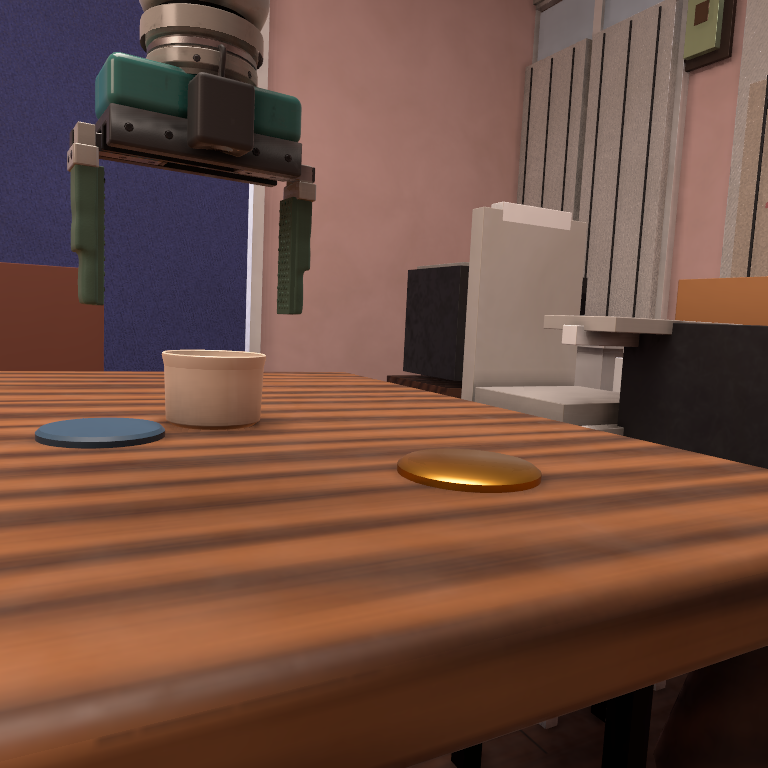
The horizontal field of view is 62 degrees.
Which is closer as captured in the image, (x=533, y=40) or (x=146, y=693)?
(x=146, y=693)

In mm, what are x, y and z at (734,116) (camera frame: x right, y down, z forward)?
(1352, -1032, 2456)

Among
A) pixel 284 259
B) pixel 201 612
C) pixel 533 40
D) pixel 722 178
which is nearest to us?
pixel 201 612

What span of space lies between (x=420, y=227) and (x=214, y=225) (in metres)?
1.063

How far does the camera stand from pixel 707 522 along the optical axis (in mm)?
357

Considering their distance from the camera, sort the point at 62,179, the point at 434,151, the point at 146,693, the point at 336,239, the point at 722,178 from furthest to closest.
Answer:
the point at 434,151 > the point at 336,239 > the point at 722,178 > the point at 62,179 > the point at 146,693

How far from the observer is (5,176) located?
225.1 cm

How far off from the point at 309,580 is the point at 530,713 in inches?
3.80

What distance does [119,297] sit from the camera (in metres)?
2.470

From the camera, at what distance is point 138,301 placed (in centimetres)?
250.5

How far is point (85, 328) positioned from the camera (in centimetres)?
160.3

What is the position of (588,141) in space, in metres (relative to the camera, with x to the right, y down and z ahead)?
(0.965, -1.144, 3.003)

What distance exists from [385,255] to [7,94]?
1642mm

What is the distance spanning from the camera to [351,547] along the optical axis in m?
0.292

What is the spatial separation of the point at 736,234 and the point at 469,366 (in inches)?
54.62

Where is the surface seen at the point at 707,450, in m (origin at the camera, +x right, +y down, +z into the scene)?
(0.628, 0.129, 1.236)

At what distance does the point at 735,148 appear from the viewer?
237.0cm

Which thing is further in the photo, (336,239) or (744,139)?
(336,239)

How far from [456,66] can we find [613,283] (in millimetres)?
1356

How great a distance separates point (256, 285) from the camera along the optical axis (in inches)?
108.68

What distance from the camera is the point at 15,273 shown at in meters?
1.518

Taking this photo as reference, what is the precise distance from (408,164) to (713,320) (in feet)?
6.152

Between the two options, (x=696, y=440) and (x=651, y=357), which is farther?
(x=651, y=357)
